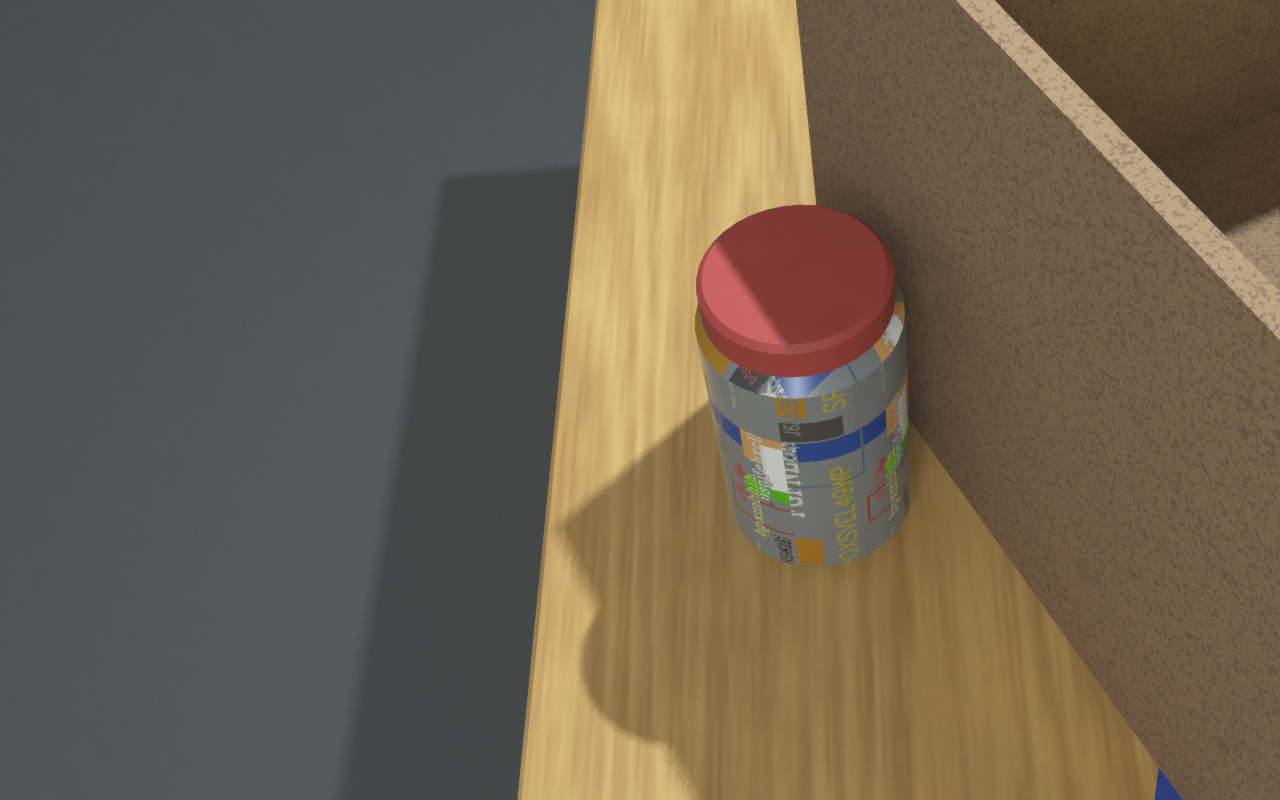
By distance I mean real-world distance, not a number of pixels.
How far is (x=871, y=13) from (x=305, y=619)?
45.42 inches

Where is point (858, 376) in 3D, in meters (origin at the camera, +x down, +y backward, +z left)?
(-0.007, -0.499, -0.066)

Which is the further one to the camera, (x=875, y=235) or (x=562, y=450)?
(x=562, y=450)

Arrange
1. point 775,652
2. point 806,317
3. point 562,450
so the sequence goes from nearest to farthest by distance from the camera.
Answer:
point 806,317 → point 775,652 → point 562,450

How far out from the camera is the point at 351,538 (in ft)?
5.155

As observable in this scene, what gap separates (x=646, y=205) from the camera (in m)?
0.702

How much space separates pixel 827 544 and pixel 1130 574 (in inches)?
4.64

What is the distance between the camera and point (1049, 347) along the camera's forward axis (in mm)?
459

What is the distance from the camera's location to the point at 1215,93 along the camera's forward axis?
648 mm

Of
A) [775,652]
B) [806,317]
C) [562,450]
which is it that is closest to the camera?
[806,317]

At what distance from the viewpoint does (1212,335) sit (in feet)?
1.208

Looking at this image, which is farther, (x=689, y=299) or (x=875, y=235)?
(x=689, y=299)

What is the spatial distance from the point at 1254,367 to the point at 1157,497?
0.083m

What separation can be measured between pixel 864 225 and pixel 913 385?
99 millimetres

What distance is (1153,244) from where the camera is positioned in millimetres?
376

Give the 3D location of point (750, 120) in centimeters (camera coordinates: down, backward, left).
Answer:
(-12.2, -72.3, -4.8)

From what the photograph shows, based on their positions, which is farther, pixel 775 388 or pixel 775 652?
pixel 775 652

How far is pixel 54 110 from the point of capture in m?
2.030

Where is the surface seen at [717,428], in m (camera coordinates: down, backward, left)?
(0.009, -0.546, -0.025)

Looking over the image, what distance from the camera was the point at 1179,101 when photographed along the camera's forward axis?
0.642 m

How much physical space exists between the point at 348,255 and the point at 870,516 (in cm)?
131.8

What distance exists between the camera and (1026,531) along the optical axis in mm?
543

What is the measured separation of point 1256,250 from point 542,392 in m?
1.065
